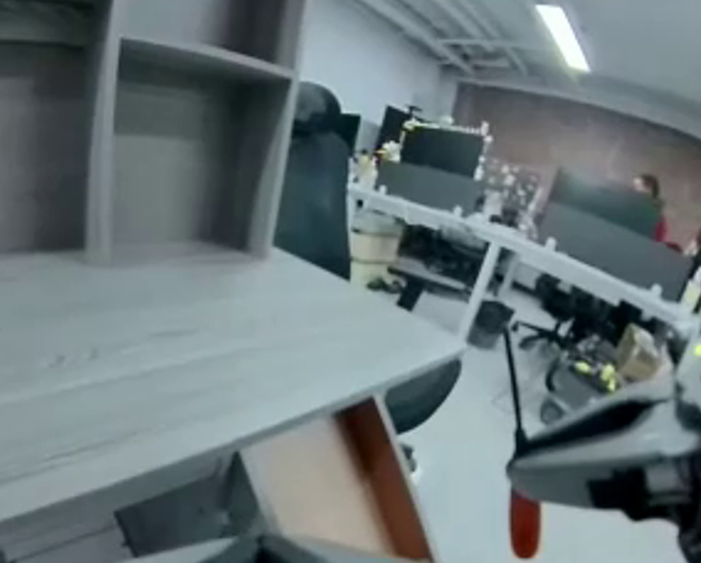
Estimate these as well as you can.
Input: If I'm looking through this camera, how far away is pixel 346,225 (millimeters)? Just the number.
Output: 1245
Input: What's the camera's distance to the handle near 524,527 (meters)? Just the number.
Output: 0.213
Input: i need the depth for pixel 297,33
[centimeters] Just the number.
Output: 50.1
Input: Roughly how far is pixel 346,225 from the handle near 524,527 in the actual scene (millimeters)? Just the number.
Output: 1094
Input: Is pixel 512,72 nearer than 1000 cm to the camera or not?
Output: yep
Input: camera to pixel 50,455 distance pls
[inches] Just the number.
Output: 5.3
